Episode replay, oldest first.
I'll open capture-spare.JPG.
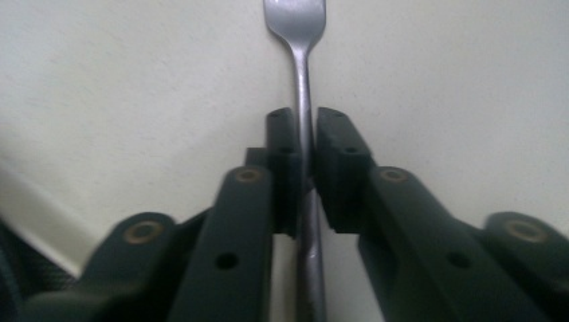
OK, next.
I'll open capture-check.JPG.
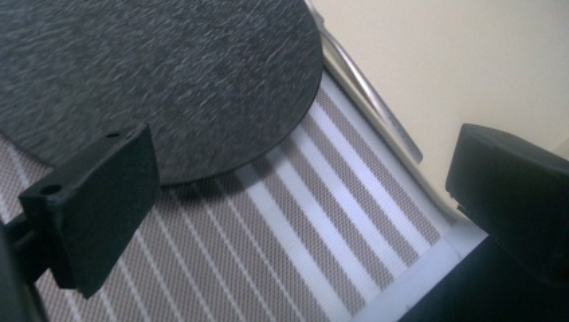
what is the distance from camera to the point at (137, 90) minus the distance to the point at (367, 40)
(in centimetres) -6.1
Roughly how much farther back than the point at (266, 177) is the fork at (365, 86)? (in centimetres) 3.4
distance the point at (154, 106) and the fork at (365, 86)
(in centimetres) 14.5
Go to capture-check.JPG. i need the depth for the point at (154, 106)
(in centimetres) 17.5
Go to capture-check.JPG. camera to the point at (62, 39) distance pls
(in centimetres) 18.2
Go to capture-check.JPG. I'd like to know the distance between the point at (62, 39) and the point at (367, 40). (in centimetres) 21.7
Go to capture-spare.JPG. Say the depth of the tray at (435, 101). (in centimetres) 11.7
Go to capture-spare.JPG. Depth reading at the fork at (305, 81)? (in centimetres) 10.7
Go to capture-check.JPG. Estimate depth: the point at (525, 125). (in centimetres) 23.2
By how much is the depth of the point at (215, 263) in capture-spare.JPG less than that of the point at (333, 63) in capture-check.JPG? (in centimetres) 16.6
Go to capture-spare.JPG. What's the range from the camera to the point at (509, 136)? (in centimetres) 12.1
